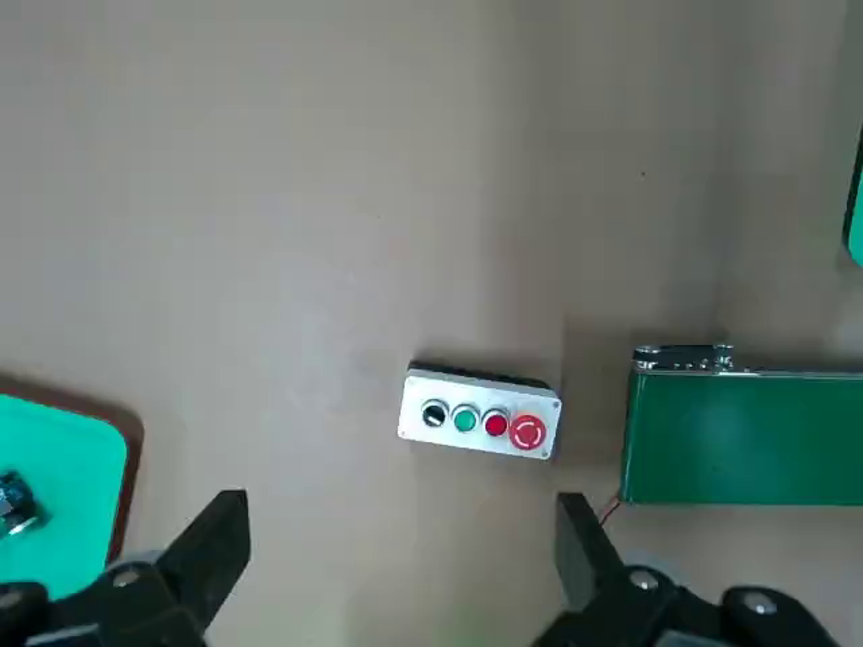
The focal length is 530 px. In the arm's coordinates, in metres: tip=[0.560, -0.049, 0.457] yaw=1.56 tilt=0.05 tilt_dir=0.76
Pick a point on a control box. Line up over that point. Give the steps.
Control box: pixel (480, 413)
Spot straight below the gripper: (419, 310)
Gap right in the image ≈ 0.064 m
Gap up in the image ≈ -0.102 m
Image right, in the arm's axes = (cos(yaw), sin(yaw)) = (cos(1.56), sin(1.56)) = (0.011, 1.000)
Image up, in the arm's axes = (-sin(yaw), cos(yaw)) = (-1.000, 0.011)
Move = gap right * image right + gap up * image up = 0.064 * (0.011, 1.000) + (-0.102) * (-1.000, 0.011) = (0.103, 0.063) m
New position = tip + move = (0.560, -0.049) + (0.103, 0.063) = (0.663, 0.014) m
Distance to move = sqrt(0.103^2 + 0.063^2) = 0.121 m
Lined up already (within 0.02 m)? 0.121 >= 0.02, so no
